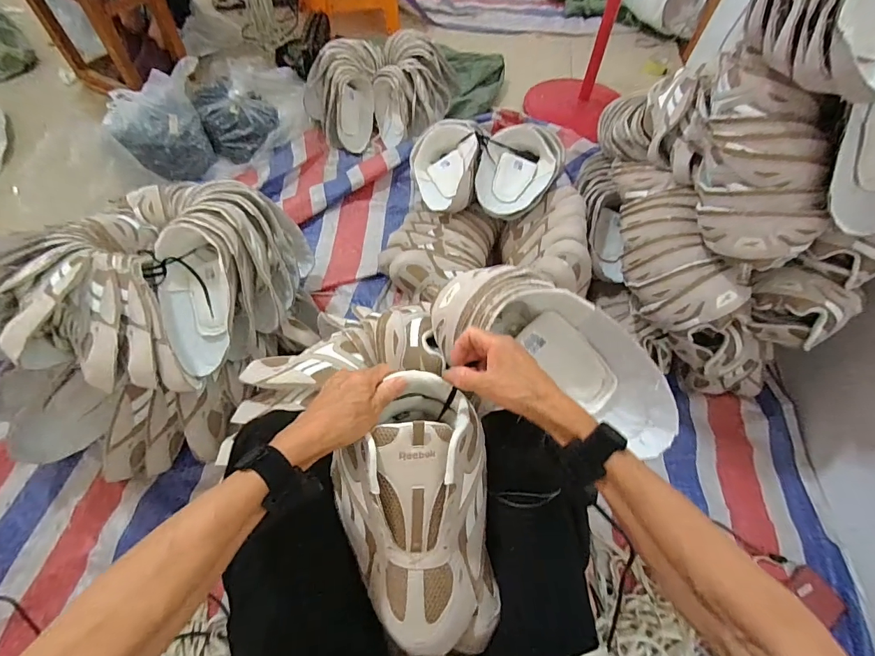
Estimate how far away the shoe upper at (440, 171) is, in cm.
93.5
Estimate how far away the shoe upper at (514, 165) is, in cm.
92.3
